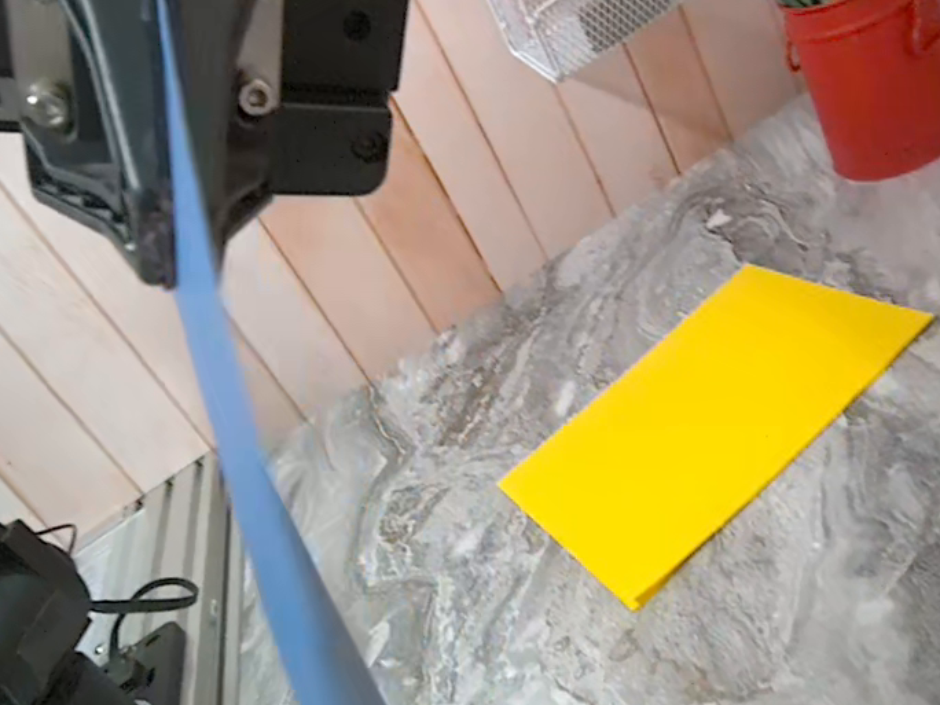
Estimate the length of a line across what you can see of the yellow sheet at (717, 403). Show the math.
Actual size ≈ 20.6 cm
Opposite edges: (566, 547), (837, 290)
Size in the image = sqrt((837 - 566)^2 + (547 - 290)^2) = 373 px
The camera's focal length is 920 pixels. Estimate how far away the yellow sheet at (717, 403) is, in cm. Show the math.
Depth = focal length * actual size / size in the image = 920 * 20.6 / 373 = 50.8 cm
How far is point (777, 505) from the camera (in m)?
0.430
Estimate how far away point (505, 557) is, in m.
0.499
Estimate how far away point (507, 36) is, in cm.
69.3
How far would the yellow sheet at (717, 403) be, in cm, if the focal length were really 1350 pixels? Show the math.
Depth = focal length * actual size / size in the image = 1350 * 20.6 / 373 = 74.6 cm
